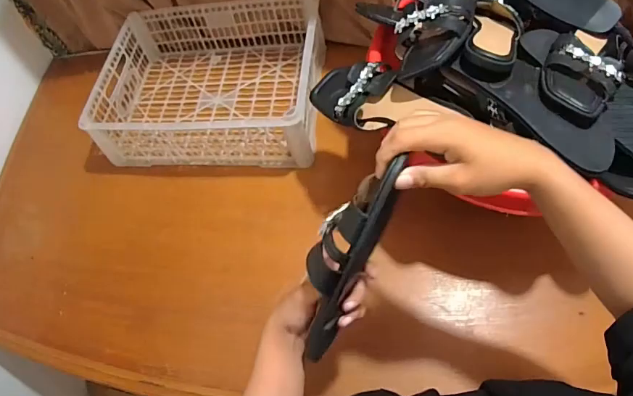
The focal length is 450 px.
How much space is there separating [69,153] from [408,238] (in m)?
0.77

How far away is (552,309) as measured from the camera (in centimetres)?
61.0

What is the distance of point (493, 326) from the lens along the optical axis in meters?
0.62

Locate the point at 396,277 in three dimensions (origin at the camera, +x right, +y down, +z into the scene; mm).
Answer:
(122, 127, 686)

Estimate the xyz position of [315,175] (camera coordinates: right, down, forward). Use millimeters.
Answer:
(-2, -41, 795)

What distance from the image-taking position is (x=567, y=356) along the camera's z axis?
56.4cm

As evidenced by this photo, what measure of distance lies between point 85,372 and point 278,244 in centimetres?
44.0

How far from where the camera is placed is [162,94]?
0.92m

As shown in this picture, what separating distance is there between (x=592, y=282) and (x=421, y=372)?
1.067 ft

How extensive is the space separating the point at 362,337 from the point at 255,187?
32.6cm

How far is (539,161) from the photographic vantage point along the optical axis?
318mm

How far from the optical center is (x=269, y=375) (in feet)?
1.45

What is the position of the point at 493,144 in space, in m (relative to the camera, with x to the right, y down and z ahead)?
(0.136, -0.039, 0.323)

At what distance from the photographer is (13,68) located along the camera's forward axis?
951 mm

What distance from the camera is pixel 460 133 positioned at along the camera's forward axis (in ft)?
1.07

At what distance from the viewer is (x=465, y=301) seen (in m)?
0.65
